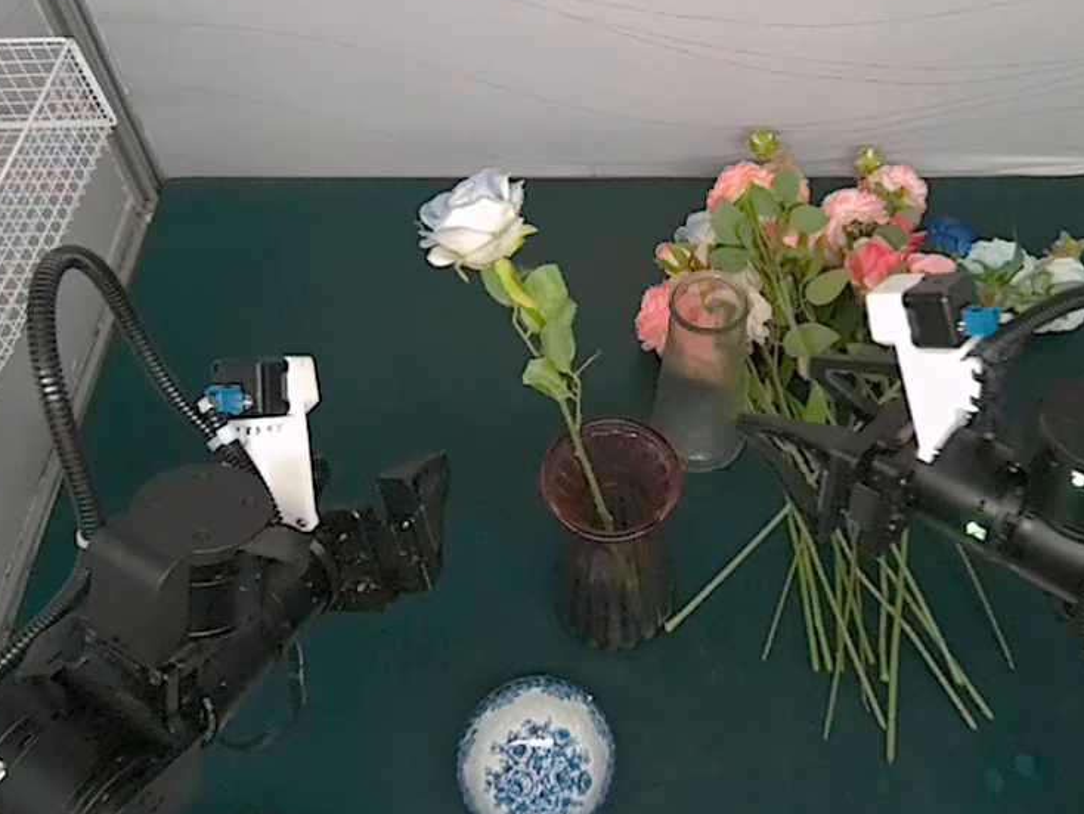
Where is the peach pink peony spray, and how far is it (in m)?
(669, 259), 1.075 m
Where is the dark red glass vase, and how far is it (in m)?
(612, 482), 0.809 m
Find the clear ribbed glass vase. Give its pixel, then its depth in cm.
(700, 395), 97.1 cm
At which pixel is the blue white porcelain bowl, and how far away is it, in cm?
(538, 755), 83.3 cm
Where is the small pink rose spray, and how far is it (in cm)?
(759, 206), 110.8 cm
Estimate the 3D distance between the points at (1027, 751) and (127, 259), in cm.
103.3
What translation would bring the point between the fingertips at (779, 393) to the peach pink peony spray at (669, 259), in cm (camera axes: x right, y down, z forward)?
-4.6, -8.8, 43.4
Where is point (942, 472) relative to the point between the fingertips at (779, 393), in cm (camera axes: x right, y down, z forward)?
7.3, 3.2, -8.3
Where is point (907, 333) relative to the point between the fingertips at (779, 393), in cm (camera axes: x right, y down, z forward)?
5.1, -4.1, -9.5
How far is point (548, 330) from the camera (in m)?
0.724
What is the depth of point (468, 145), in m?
1.213
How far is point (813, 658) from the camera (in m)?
0.881
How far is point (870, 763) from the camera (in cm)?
83.7
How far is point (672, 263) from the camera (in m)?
1.072
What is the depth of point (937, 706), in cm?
86.1
